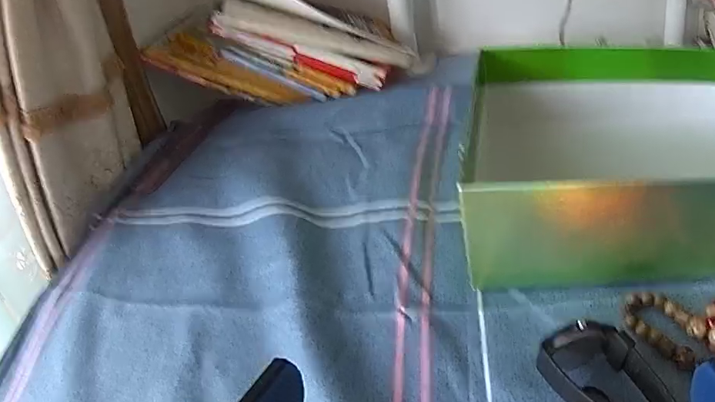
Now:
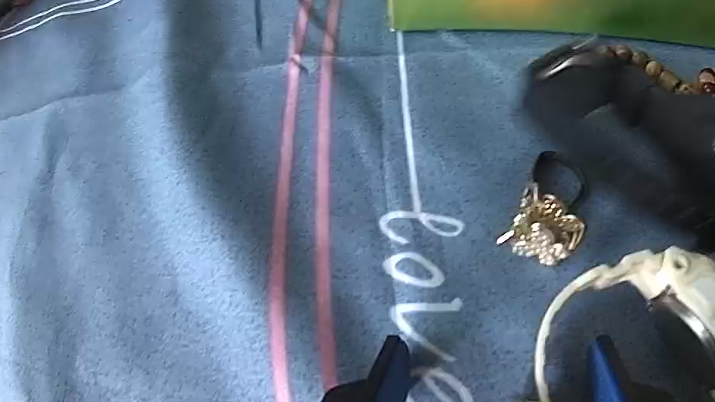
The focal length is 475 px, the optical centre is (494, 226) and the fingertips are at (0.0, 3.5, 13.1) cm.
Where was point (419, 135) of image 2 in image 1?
[494, 376]
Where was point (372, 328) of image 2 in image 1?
out of view
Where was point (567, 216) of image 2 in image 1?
out of view
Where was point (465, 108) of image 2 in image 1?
[528, 355]
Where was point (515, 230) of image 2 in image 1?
out of view
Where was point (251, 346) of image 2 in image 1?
out of view
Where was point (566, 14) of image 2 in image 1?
[604, 268]
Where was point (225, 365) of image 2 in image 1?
out of view
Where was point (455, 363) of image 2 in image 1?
out of view
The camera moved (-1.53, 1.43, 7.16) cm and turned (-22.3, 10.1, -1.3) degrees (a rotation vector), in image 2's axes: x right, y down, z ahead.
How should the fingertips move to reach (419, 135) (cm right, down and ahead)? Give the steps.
Match in image 1: (494, 376)
Lens distortion: too large to triangulate
Estimated depth ≈ 16.4 cm
Right of the camera = (x - centre x) × depth / focal length = (419 - 494) × 16.4 / 475 = -2.6 cm
Down from the camera = (y - centre y) × depth / focal length = (135 - 226) × 16.4 / 475 = -3.1 cm
Offset = (right, down, depth) - fingertips = (-2.6, -3.1, 16.4) - (0.0, 3.5, 13.1) = (-2.6, -6.6, 3.3) cm
Between the fingers? no
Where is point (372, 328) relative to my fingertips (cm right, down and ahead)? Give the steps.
Match in image 1: out of view, so can't triangulate
Estimated depth ≈ 13.1 cm
Right of the camera ≈ -3.5 cm
Down from the camera ≈ 2.9 cm
Offset = (right, down, depth) - fingertips = (-3.5, 2.9, 13.1) - (0.0, 3.5, 13.1) = (-3.5, -0.6, 0.0) cm
Between the fingers? maybe
